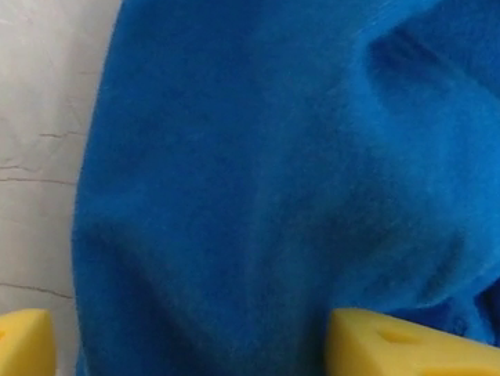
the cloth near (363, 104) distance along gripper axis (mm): 7
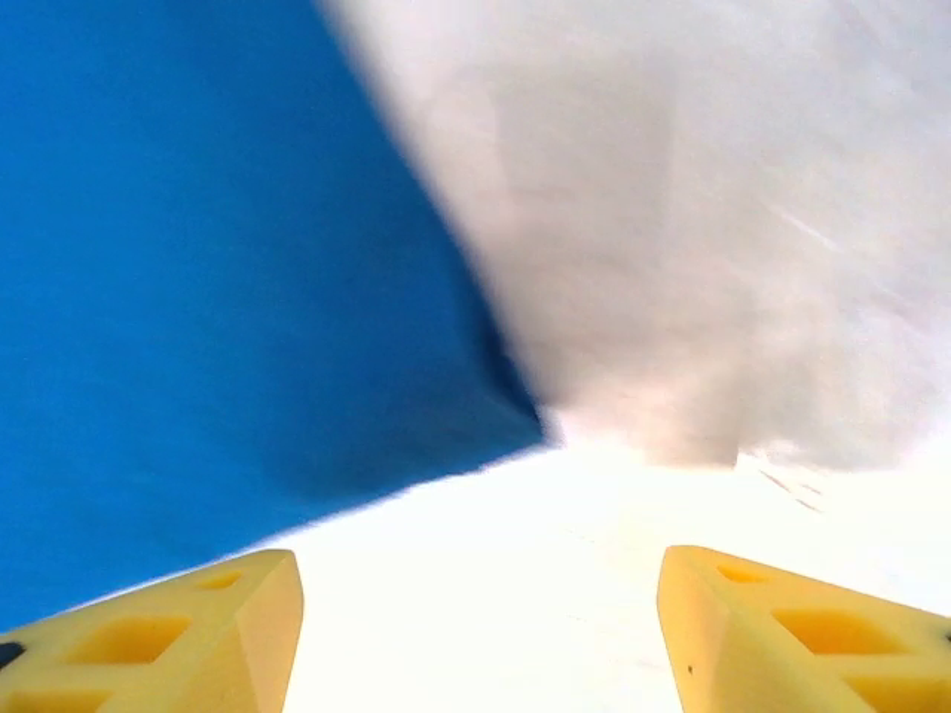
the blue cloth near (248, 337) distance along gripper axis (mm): 36
